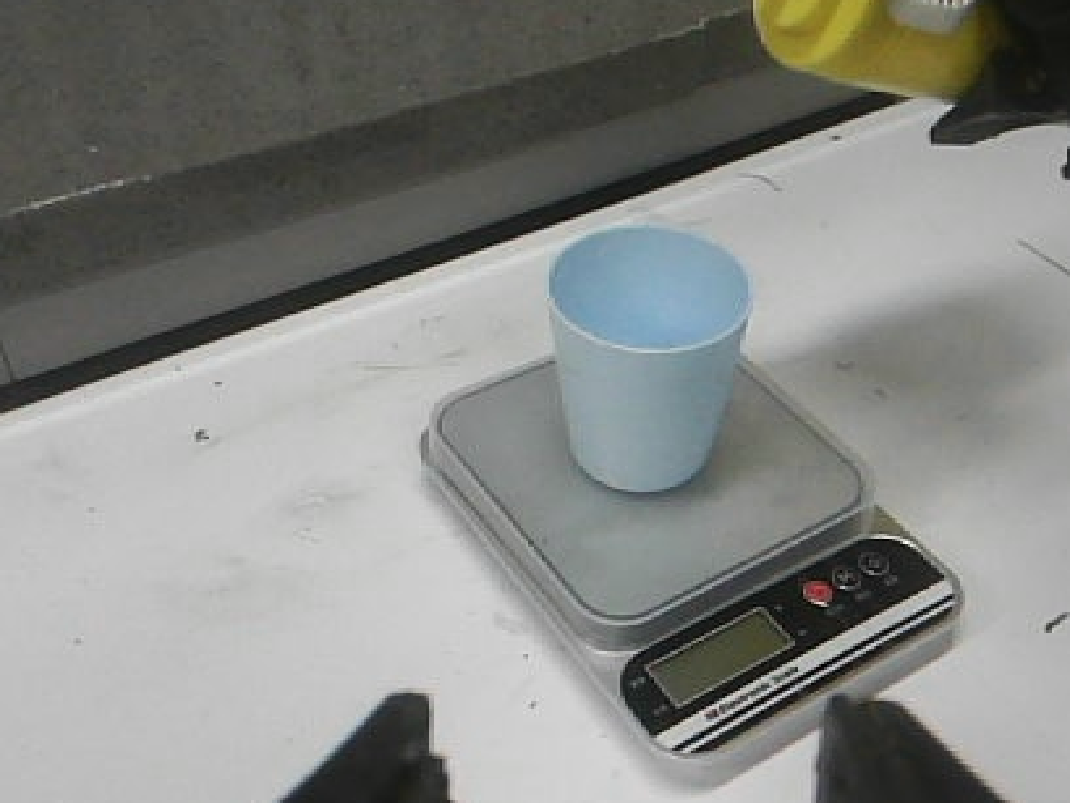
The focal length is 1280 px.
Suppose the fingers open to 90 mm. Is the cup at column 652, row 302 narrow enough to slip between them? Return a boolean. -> True
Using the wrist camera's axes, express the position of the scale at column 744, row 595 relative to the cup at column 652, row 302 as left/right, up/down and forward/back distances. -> 35 mm to the right, then 113 mm down, then 13 mm back
